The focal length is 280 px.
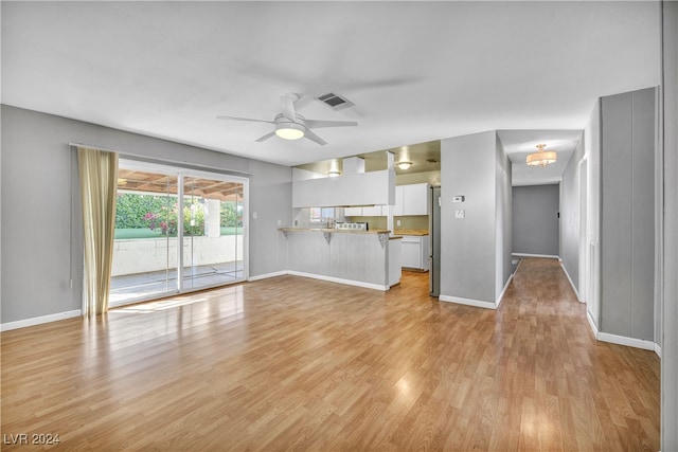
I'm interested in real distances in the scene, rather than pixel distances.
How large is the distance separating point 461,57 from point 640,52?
137 cm

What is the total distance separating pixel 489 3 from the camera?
1.68m

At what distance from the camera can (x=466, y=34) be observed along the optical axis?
77.0 inches

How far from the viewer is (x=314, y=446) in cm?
159

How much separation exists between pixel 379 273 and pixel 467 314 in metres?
1.78

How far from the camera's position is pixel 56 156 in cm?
358

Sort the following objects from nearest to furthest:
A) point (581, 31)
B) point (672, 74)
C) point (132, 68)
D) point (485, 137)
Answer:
1. point (672, 74)
2. point (581, 31)
3. point (132, 68)
4. point (485, 137)

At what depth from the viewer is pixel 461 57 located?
224 cm

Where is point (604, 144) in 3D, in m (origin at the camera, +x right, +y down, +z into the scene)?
(2.89, -0.89, 3.03)

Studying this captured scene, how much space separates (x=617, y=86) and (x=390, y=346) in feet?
11.2

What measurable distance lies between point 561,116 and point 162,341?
214 inches

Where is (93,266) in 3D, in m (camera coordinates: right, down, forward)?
(-3.35, 0.55, 3.80)

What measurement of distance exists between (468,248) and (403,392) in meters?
2.83

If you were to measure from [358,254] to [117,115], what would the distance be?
429cm

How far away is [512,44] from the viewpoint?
2070 millimetres

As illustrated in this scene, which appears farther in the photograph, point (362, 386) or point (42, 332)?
point (42, 332)

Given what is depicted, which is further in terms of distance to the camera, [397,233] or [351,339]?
[397,233]

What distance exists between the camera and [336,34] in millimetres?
1974

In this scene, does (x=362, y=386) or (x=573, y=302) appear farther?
(x=573, y=302)

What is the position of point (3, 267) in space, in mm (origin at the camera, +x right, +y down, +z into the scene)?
(-3830, 472, 3178)

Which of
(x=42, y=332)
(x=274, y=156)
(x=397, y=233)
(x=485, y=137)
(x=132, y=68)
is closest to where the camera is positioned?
(x=132, y=68)

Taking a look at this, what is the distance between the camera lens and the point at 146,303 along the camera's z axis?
440 cm

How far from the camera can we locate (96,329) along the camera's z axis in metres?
3.31
